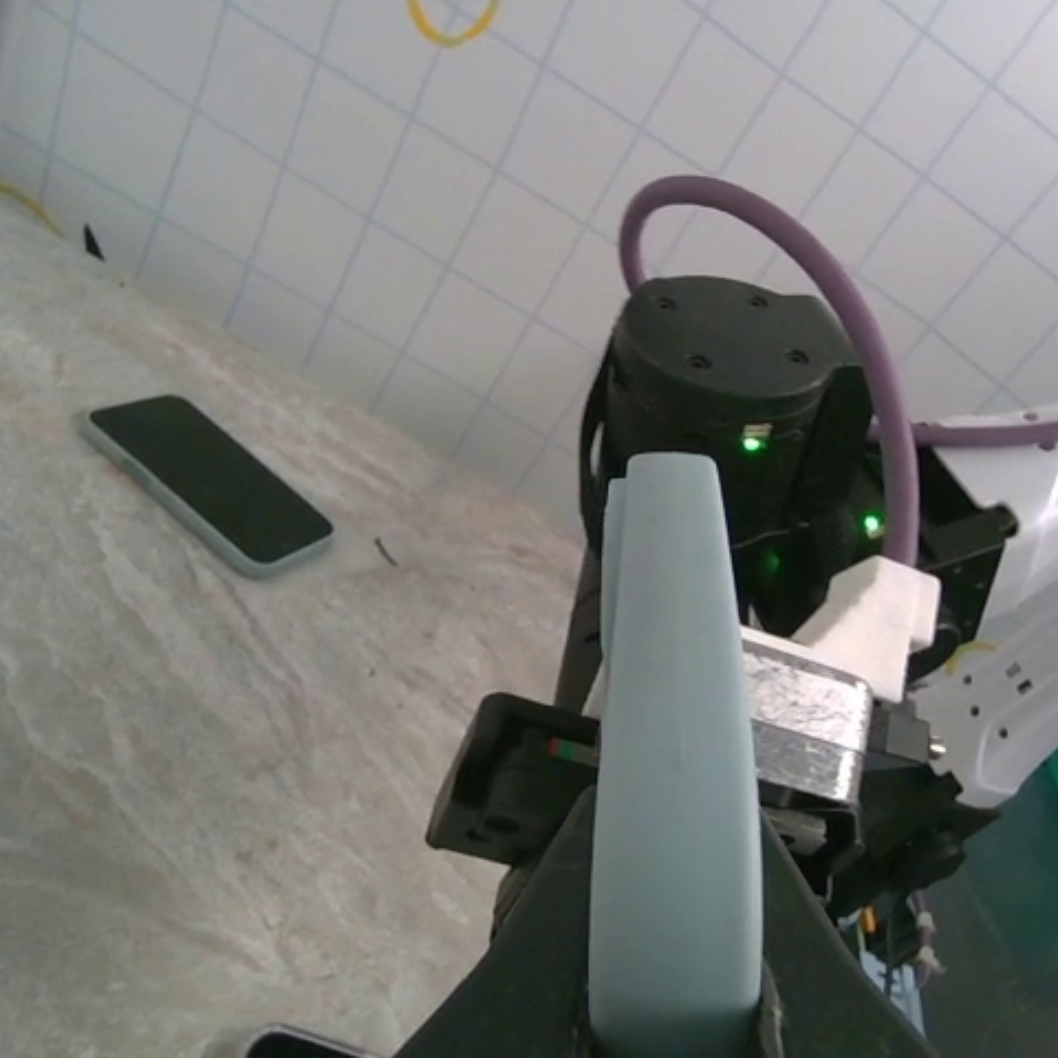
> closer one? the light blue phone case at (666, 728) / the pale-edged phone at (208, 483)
the light blue phone case
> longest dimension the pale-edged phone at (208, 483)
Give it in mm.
152 millimeters
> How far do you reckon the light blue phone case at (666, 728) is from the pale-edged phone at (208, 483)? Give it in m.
0.528 meters
